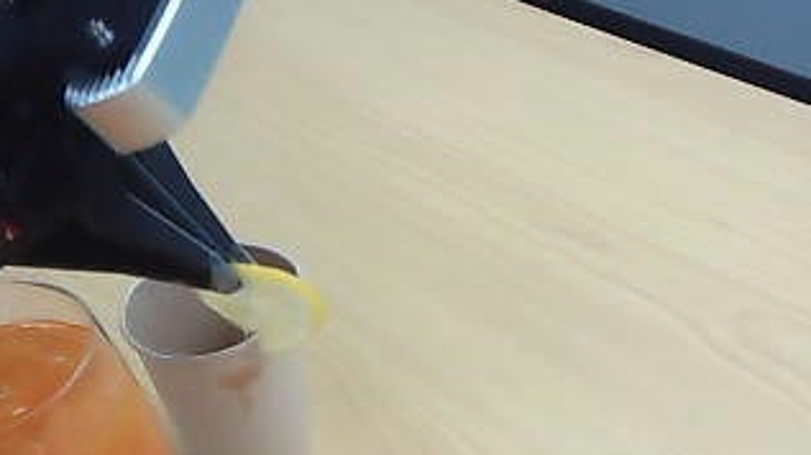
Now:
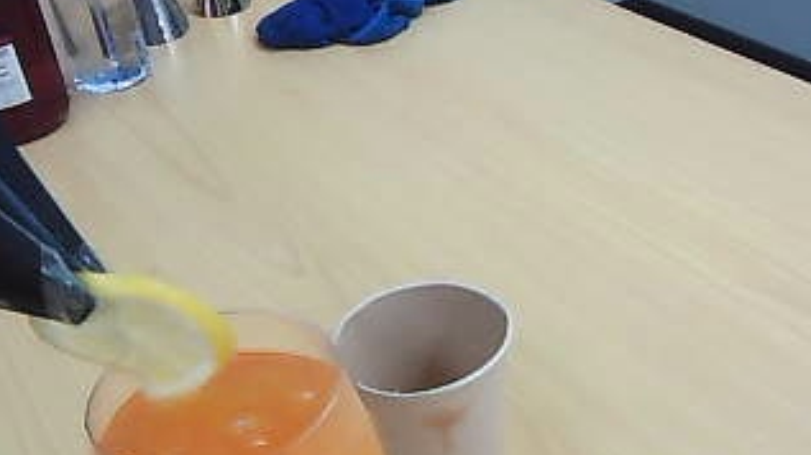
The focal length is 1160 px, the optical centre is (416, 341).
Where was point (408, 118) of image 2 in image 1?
hidden
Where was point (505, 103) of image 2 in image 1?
[301, 63]
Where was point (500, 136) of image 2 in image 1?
[297, 96]
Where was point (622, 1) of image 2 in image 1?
out of view
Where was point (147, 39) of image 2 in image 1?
out of view
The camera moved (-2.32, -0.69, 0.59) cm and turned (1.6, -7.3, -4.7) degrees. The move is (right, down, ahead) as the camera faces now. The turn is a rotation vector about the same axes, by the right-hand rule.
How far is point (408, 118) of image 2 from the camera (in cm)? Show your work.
Same point in image 1: hidden, so can't triangulate
Estimated depth ≈ 83.4 cm
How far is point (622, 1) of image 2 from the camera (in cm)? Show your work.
Same point in image 1: out of view, so can't triangulate
Estimated depth ≈ 258.7 cm
